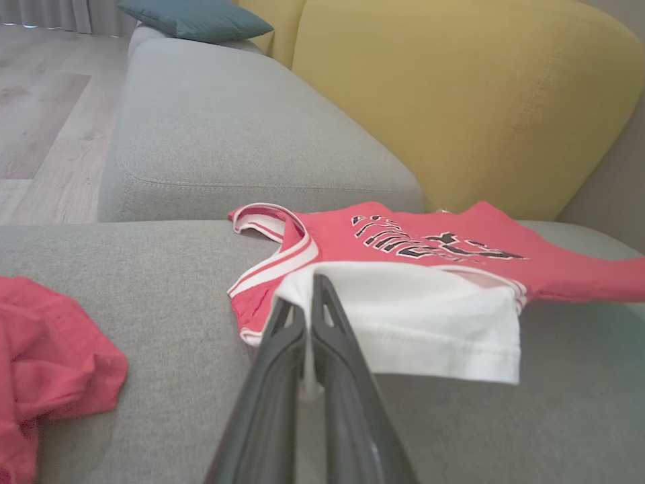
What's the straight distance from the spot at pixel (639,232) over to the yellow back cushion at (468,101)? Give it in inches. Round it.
17 inches
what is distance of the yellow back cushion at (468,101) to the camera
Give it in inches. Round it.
24 inches
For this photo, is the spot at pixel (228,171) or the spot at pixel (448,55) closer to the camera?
The spot at pixel (228,171)
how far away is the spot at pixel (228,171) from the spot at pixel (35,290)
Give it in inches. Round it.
13 inches
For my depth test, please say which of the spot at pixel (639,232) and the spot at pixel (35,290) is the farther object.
The spot at pixel (639,232)
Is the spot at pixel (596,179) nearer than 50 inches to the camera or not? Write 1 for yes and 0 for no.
1
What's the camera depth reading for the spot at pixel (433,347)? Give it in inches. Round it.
5 inches
